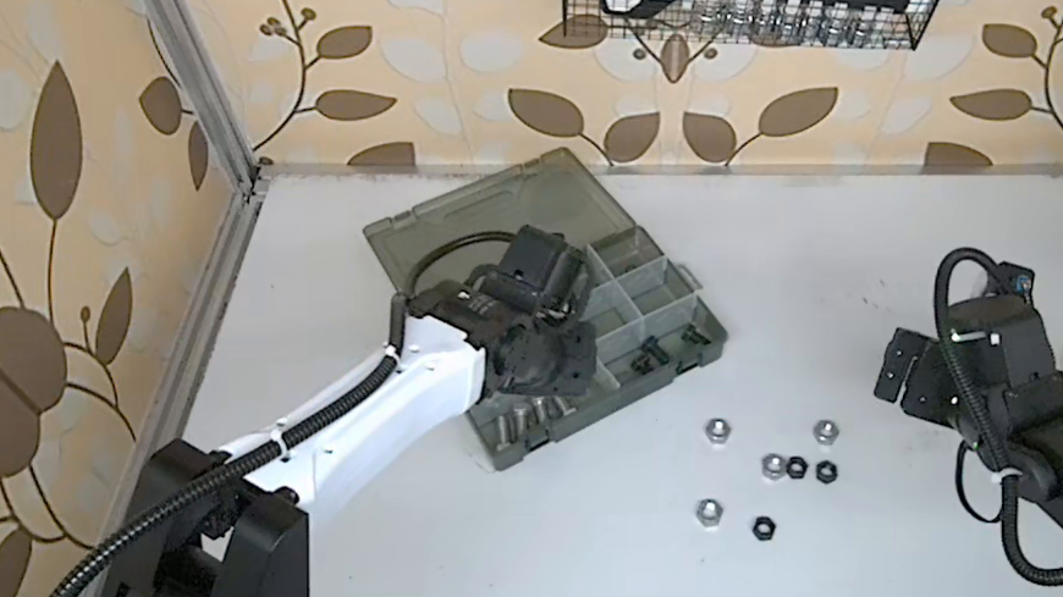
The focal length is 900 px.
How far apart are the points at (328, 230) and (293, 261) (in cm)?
6.0
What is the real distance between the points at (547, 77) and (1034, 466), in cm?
76.3
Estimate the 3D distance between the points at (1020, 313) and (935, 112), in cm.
62.0
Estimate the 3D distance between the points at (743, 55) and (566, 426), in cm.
50.9
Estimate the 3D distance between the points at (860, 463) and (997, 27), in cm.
55.4
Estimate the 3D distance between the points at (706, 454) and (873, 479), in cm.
17.4
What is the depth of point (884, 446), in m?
0.954
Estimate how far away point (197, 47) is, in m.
1.103
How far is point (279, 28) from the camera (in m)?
1.093
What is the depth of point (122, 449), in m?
1.013
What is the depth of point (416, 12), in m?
1.071
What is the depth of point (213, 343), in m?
1.071
